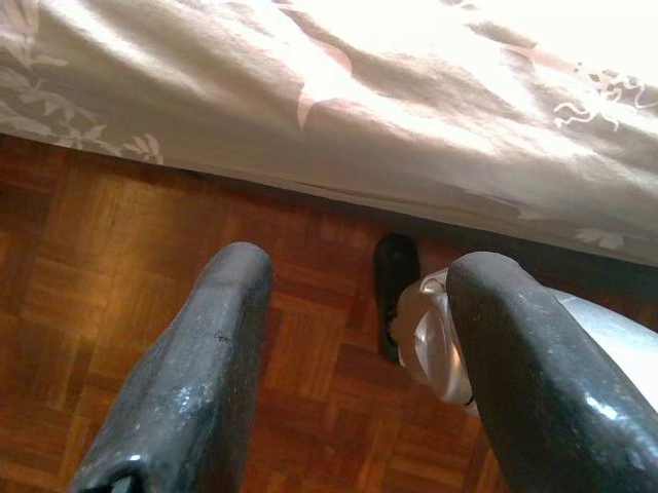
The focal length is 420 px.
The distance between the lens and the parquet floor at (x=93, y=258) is 66.4 centimetres.
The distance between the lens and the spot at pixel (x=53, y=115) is 33.4 centimetres.
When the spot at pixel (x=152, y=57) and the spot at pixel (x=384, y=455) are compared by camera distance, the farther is the spot at pixel (x=384, y=455).
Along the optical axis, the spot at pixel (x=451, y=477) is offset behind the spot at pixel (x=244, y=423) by 62.7 centimetres.
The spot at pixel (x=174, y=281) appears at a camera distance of 66.4 centimetres.
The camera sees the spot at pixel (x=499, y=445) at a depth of 7.9 centimetres.
